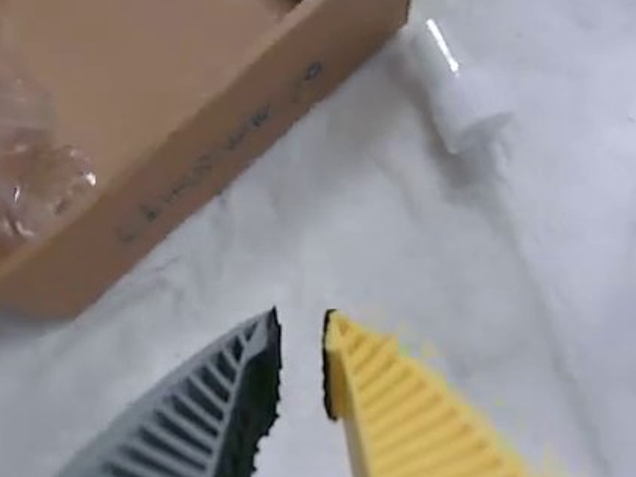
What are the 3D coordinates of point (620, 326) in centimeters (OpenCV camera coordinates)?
(9.2, 2.7, 20.8)

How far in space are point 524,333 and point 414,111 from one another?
8.3 centimetres

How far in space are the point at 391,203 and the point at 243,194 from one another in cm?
5.2

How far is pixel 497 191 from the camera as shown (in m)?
0.223

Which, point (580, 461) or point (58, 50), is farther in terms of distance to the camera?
point (58, 50)

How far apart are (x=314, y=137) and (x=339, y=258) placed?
4.4 centimetres

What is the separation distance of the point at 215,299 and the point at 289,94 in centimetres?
7.2

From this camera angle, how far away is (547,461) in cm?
20.2

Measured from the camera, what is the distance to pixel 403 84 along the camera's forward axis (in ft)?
0.779

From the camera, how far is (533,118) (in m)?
0.227

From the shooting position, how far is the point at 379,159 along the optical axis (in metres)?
0.232

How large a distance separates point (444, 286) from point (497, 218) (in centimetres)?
2.8

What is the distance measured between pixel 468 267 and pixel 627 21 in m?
0.102

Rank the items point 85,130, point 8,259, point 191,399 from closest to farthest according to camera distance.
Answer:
1. point 191,399
2. point 8,259
3. point 85,130

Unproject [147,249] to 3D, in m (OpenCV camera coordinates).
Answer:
(-0.058, 0.004, 0.234)

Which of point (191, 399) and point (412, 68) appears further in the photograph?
point (412, 68)

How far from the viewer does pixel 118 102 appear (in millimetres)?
250

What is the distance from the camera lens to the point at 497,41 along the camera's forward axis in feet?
0.773

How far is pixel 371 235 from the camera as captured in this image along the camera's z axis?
8.91 inches

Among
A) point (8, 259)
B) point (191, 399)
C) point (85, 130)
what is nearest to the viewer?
point (191, 399)

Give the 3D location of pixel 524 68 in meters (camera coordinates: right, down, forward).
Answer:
(0.071, -0.058, 0.232)

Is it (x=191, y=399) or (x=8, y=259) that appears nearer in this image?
(x=191, y=399)

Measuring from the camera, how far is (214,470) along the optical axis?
3.62 inches
